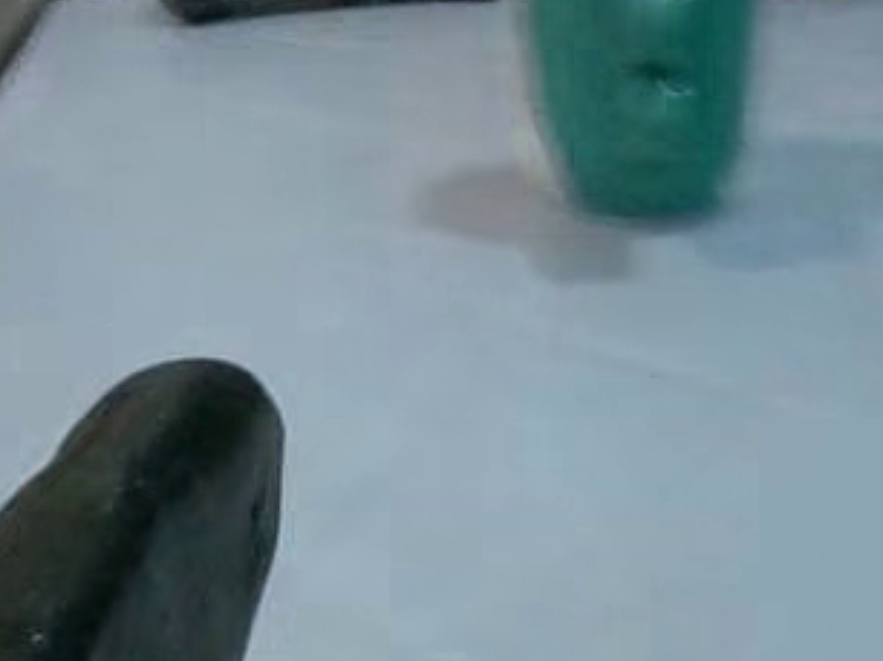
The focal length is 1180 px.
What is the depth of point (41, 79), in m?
0.556
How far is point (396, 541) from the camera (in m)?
0.231
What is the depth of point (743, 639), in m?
0.206
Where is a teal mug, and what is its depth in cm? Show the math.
Pixel: (647, 38)
Opposite edges: (526, 53), (751, 53)
Apparent size = 751 - 526 = 225 px
True size ≈ 6.7 cm
Depth = focal length * true size / apparent size = 1180 * 6.7 / 225 = 35.1 cm
